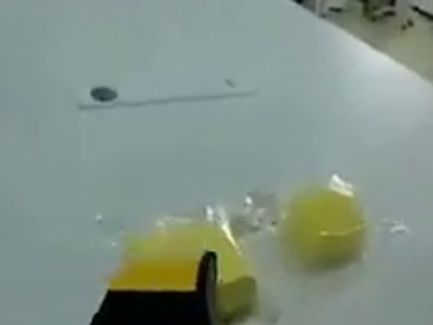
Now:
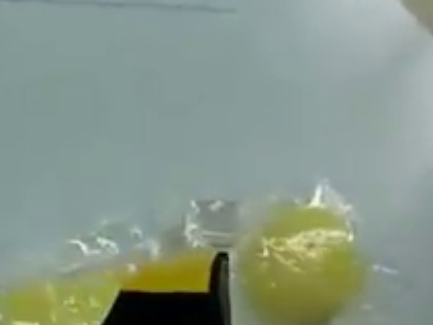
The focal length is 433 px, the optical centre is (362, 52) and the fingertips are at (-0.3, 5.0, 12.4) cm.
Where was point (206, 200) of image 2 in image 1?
[254, 196]
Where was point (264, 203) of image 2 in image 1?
[295, 194]
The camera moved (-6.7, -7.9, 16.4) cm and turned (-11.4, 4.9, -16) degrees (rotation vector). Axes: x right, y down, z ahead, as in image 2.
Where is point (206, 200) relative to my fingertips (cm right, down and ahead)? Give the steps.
In image 1: (254, 196)
Lens distortion: large, but it has little effect on this depth
Without the rotation = (254, 196) rotated by (11.4, -4.9, 16) degrees = (195, 69)
Disparity in y = 69 - 200 = -131 px
Pixels from centre = 69 - 52 = 17 px
Depth = (focal length × move down - pixels from centre × move ahead) / disparity = (433 × (-7.9) - 17 × 16.4) / (-131) = (-3420.7 - 278.8) / (-131) = -3699.5 / (-131) = 28.2 cm
Right of the camera ≈ -11.2 cm
Down from the camera ≈ 10.6 cm
From the fingertips = (right, down, depth) - fingertips = (-11.2, 10.6, 28.2) - (-0.3, 5.0, 12.4) = (-10.9, 5.6, 15.8) cm
Between the fingers? no
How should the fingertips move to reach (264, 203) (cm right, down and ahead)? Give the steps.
In image 1: (295, 194)
Lens distortion: large, but it has little effect on this depth
Without the rotation = (295, 194) rotated by (11.4, -4.9, 16) degrees = (236, 78)
Disparity in y = 78 - 203 = -125 px
Pixels from centre = 78 - 52 = 26 px
Depth = (focal length × move down - pixels from centre × move ahead) / disparity = (433 × (-7.9) - 26 × 16.4) / (-125) = (-3420.7 - 426.4) / (-125) = -3847.1 / (-125) = 30.8 cm
Right of the camera ≈ -7.4 cm
Down from the camera ≈ 11.4 cm
From the fingertips = (right, down, depth) - fingertips = (-7.4, 11.4, 30.8) - (-0.3, 5.0, 12.4) = (-7.1, 6.4, 18.4) cm
Between the fingers? no
